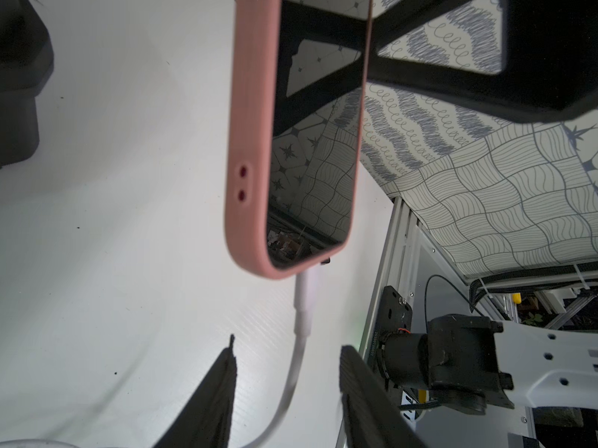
> What's the spatial distance between the spot at 183,411 and the spot at 127,22? Measure in inches. Leave out the unit.
14.2
> Taking depth into account, what's the distance between the spot at 145,58 and the spot at 149,23? Measure in inches. Leave out the unit.
2.0
> Which is nearer to the camera, would you say: the spot at 145,58 or the spot at 112,314?
spot at 112,314
> camera to the spot at 127,22 distance pls
Measure in inches. Leave out the unit.
10.4
> Distance of the spot at 149,23 from camera < 8 in? Reply YES or NO.
NO
